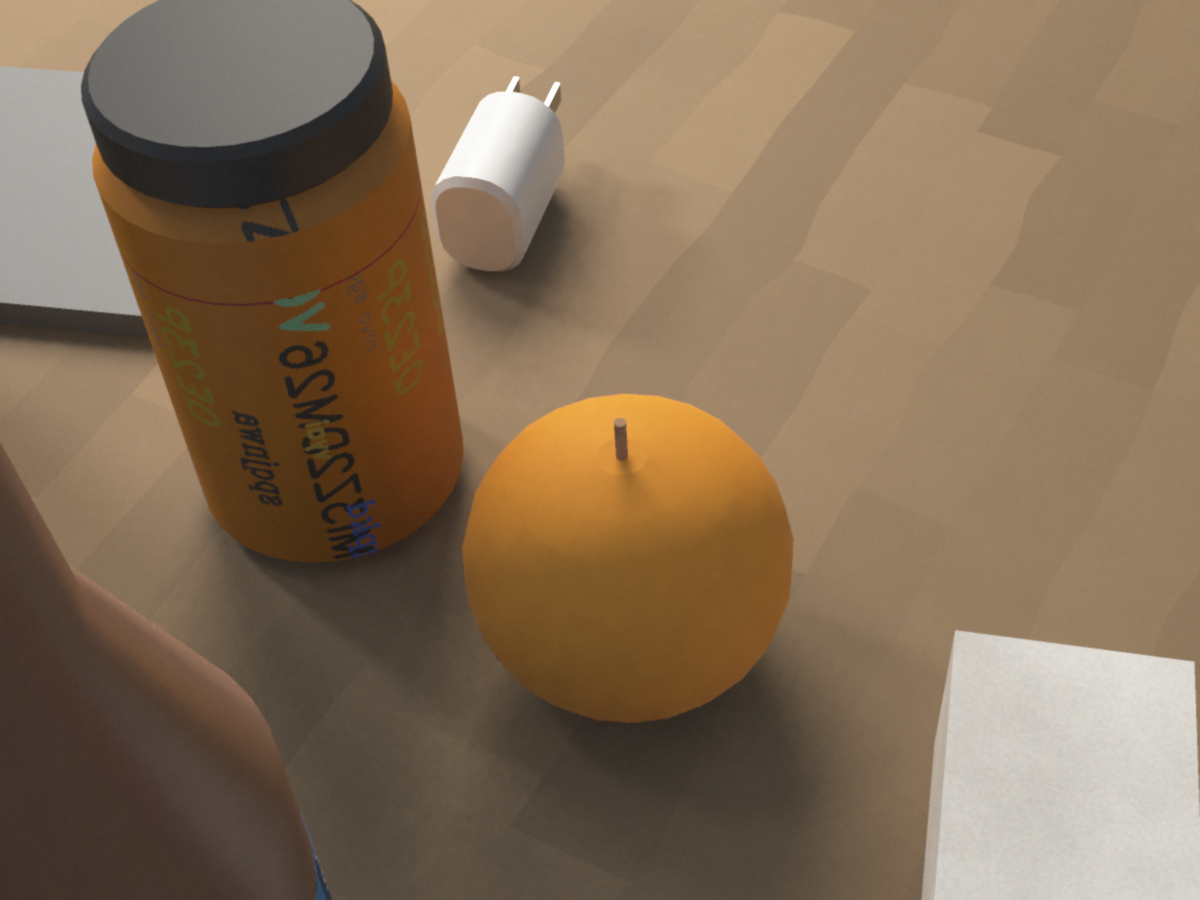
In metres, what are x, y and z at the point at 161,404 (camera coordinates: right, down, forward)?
(-0.117, -0.012, 0.452)

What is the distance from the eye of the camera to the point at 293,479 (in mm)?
383

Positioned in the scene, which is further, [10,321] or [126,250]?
[10,321]

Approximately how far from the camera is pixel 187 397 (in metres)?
0.374

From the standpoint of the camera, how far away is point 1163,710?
1.066 feet

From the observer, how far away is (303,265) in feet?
1.110

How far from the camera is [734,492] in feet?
1.129

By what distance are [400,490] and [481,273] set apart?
10.3cm

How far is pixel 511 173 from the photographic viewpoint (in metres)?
0.461

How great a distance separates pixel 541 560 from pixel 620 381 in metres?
0.120

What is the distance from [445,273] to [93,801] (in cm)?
31.3

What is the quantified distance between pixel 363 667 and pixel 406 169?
0.386ft

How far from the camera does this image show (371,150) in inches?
13.43

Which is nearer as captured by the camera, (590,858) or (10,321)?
(590,858)

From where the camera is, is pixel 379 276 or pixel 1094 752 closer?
pixel 1094 752

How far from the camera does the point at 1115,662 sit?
1.091 feet

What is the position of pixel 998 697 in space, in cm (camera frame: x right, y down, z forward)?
(7.7, 4.8, 32.9)
